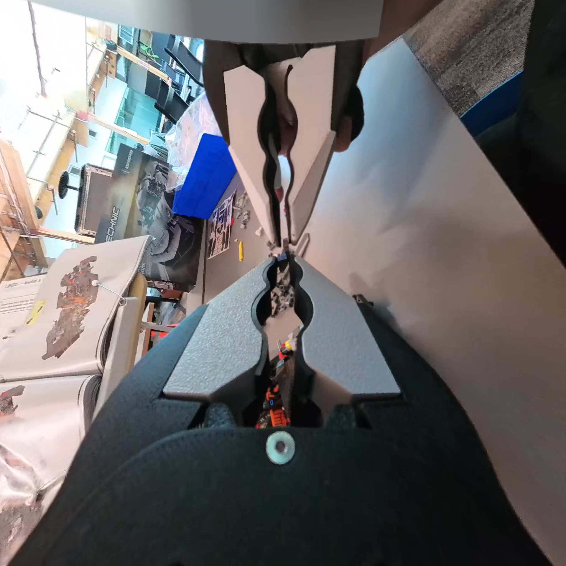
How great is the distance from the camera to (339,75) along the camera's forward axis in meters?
0.121

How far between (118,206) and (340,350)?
767 millimetres

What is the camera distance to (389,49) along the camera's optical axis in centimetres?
24.6

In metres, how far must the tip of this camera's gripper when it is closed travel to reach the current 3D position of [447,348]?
0.123

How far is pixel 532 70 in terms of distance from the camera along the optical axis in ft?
0.488

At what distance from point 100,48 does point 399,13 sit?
25.211ft

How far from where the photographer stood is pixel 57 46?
431.9 centimetres

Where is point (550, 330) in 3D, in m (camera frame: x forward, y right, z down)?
(0.121, 0.137, 0.024)

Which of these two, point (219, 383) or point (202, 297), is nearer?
point (219, 383)

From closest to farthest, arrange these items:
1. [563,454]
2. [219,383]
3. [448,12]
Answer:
[219,383], [563,454], [448,12]

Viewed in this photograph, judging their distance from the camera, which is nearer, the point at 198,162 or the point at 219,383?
the point at 219,383

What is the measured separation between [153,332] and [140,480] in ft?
11.433

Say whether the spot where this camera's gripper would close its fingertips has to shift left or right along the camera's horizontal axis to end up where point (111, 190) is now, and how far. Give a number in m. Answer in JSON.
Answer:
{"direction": "left", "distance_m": 0.463}

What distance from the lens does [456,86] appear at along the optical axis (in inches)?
36.45

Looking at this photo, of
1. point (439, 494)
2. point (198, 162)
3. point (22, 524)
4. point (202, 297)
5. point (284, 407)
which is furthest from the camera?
point (202, 297)

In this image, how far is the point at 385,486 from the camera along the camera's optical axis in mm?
44

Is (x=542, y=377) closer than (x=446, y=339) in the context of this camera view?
Yes

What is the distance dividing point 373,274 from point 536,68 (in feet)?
0.522

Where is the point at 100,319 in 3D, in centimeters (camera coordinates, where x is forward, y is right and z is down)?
(35.2, -27.0, 5.4)

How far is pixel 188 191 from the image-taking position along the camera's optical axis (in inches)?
24.46

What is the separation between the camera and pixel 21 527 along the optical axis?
274 mm

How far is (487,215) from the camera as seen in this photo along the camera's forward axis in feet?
0.499

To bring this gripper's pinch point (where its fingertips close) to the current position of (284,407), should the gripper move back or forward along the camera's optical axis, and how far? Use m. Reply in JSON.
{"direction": "forward", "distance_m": 0.082}

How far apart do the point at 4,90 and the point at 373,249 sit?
5.287m

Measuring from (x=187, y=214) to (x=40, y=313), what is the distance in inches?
16.22

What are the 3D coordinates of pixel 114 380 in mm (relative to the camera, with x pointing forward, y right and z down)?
(325, -230, 134)

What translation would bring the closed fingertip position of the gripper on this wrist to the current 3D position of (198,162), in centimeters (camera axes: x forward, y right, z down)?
(39.9, -19.5, -26.3)
